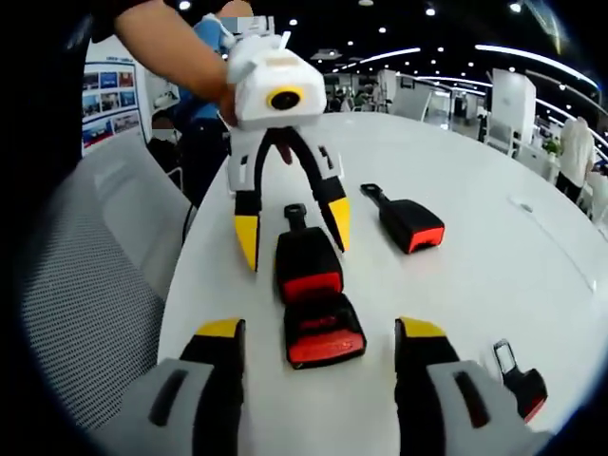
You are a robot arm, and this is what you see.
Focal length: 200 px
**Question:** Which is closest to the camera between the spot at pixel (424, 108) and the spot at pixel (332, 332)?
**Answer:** The spot at pixel (332, 332) is nearer.

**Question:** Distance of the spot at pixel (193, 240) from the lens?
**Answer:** I'd estimate 23.9 cm.

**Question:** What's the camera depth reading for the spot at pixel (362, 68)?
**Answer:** Looks like 447.2 cm.

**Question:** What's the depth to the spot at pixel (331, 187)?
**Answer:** That's 18.2 cm.

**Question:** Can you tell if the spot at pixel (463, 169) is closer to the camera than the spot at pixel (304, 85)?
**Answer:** nope

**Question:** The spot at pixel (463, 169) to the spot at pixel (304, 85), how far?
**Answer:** Around 45.8 cm, point to point.

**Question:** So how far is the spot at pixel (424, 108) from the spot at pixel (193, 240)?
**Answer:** That's roughly 152.9 cm.

